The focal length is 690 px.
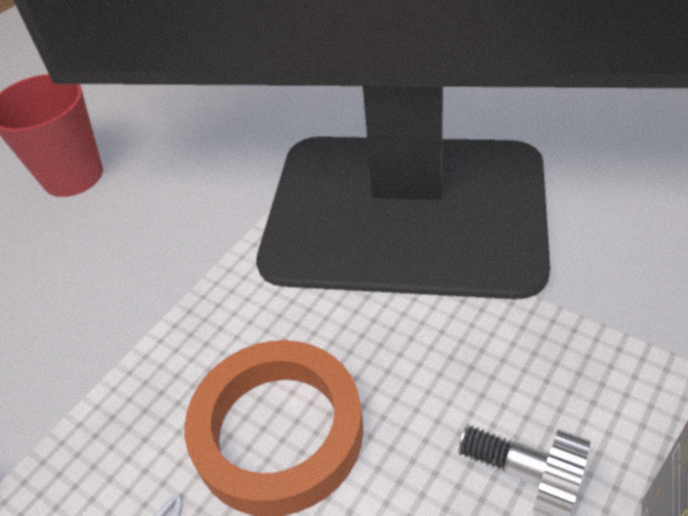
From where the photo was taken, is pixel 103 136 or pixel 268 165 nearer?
pixel 268 165

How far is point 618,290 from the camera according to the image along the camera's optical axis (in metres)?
0.49

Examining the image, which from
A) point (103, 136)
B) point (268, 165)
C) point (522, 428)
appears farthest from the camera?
point (103, 136)

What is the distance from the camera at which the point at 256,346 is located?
17.97 inches

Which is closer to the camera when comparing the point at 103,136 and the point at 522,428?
the point at 522,428

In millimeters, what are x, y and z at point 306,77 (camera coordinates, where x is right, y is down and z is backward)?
(-25, -123, -470)

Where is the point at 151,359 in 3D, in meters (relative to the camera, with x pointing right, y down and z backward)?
(-0.136, 0.072, -0.487)

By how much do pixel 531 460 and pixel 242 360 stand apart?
0.19 meters

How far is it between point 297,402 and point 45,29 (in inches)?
11.99

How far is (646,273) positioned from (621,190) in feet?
0.29

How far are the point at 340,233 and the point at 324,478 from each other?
0.20m

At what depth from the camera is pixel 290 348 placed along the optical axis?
1.486ft

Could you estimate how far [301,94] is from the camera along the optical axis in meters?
0.69

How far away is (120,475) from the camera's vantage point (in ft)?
1.41

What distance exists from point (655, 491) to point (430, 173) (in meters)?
0.27

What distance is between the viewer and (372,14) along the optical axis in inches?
16.83

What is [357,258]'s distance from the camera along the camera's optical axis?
0.52 m

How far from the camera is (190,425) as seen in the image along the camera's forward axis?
42.2 cm

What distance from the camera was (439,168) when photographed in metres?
0.53

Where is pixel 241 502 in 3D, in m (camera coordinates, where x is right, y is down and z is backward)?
(-0.059, 0.139, -0.394)

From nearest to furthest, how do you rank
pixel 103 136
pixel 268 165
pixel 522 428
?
pixel 522 428
pixel 268 165
pixel 103 136

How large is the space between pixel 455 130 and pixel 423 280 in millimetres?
188
